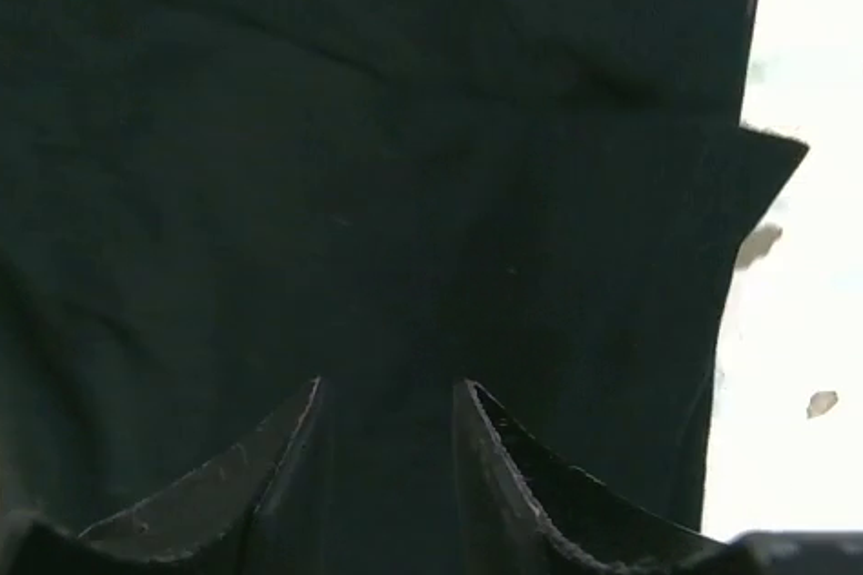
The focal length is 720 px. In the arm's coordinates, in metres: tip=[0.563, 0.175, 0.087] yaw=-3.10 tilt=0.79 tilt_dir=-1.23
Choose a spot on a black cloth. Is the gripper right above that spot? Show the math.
Black cloth: pixel (388, 128)
Spot straight below the gripper: (449, 349)
Offset right in the image ≈ -0.015 m
Offset up in the image ≈ 0.061 m
Image right, in the arm's axes = (cos(yaw), sin(yaw)) = (cos(-3.10), sin(-3.10)) = (-0.999, -0.042)
Image up, in the arm's axes = (-sin(yaw), cos(yaw)) = (0.042, -0.999)
Move = offset right × image right + offset up × image up = -0.015 × (-0.999, -0.042) + 0.061 × (0.042, -0.999) = (0.018, -0.060) m
Target = tip + move = (0.563, 0.175) + (0.018, -0.060) = (0.581, 0.115) m
Distance to move = √(0.018² + (-0.060)²) = 0.063 m
Lined up (within 0.02 m)? 0.063 ≥ 0.02, so no
